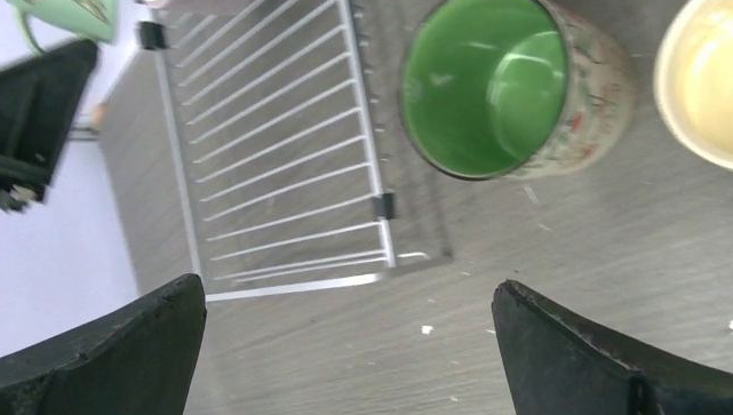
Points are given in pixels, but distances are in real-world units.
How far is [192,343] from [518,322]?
0.088 meters

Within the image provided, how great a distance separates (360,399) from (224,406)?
285 mm

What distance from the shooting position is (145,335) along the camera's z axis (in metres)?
0.104

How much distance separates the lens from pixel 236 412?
67.0cm

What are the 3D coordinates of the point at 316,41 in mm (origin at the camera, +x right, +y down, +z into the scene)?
(-50, -163, 495)

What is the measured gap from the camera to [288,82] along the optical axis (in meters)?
0.532

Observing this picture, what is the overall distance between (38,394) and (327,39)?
1.513 ft

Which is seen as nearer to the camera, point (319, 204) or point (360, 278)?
point (360, 278)

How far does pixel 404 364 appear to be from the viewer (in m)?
0.457

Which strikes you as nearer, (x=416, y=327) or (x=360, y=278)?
(x=360, y=278)

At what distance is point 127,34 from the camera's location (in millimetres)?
753

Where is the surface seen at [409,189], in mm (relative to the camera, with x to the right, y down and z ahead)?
(38, -16, 436)

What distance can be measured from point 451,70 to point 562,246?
0.478 feet

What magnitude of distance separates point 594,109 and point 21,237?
91.9 centimetres

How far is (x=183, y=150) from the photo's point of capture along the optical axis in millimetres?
587

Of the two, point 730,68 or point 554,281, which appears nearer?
point 730,68

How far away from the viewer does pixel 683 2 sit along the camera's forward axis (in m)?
0.291

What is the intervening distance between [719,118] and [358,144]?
0.925ft

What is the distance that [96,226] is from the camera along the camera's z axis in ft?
3.026

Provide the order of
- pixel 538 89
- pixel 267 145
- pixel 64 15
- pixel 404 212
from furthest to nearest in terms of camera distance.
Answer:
pixel 267 145 > pixel 404 212 > pixel 538 89 > pixel 64 15

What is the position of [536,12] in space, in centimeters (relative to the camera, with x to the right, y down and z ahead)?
(9.6, -11.0, 28.5)

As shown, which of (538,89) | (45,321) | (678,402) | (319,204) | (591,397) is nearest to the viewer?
(678,402)

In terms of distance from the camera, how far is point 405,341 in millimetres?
454
